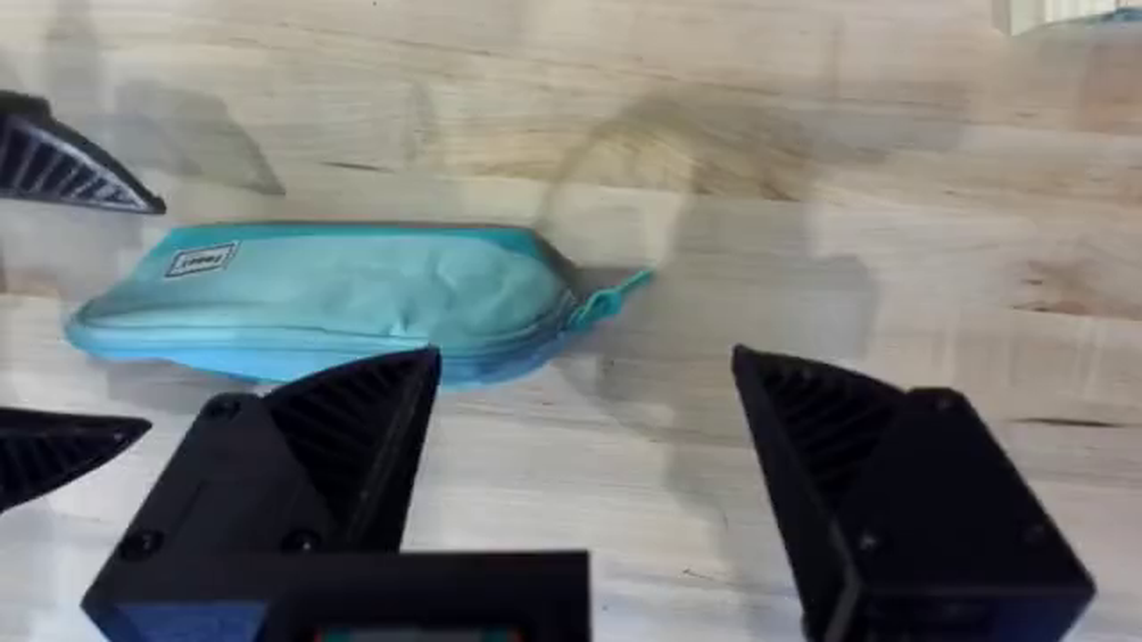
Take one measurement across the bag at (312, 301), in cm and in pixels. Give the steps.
Physical size ≈ 25.1 cm
Edges: (98, 295), (618, 310)
Size in the image = √((618 - 98)² + (310 - 295)²) = 520 px
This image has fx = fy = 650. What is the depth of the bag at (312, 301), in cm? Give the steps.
Distance from the camera = focal length × physical size / size in the image = 650 × 25.1 / 520 = 31.4 cm
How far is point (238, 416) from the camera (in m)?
0.139
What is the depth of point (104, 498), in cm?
40.0
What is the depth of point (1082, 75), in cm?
31.9
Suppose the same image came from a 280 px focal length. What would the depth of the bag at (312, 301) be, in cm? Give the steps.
Distance from the camera = focal length × physical size / size in the image = 280 × 25.1 / 520 = 13.5 cm
